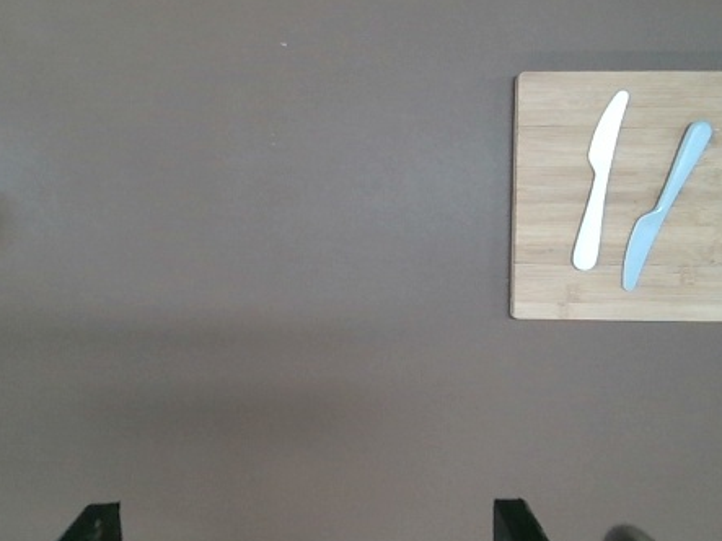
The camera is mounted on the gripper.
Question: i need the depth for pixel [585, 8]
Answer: Close to 617 millimeters.

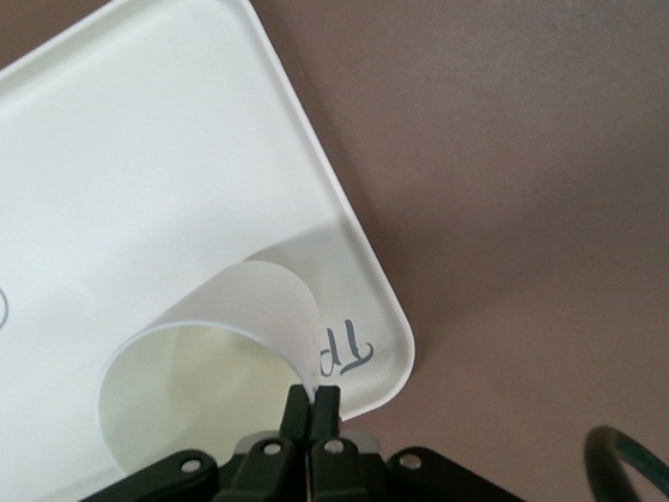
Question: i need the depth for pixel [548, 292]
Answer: Close to 220 millimeters.

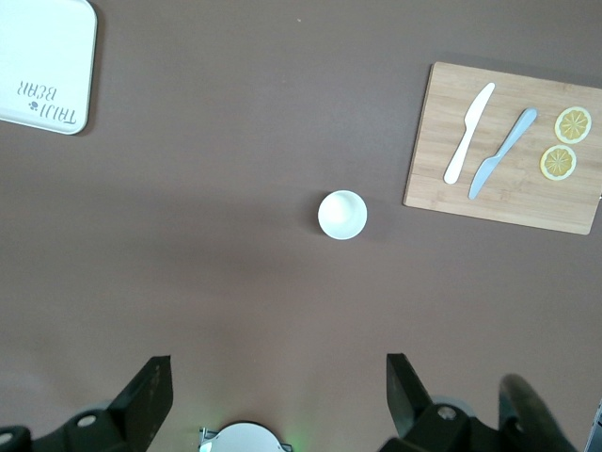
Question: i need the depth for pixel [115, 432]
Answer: Close to 99 millimeters.

